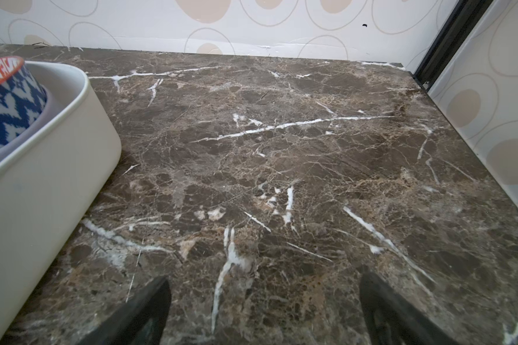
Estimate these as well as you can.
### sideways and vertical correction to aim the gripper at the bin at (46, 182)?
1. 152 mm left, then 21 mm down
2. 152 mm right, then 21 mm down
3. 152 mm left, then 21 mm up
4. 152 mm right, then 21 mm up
3

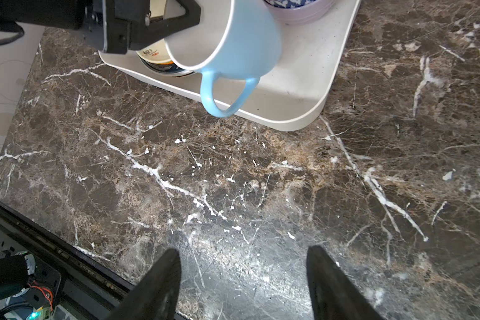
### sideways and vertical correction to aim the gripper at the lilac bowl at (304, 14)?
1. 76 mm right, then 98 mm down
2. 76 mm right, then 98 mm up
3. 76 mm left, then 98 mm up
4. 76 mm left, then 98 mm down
2

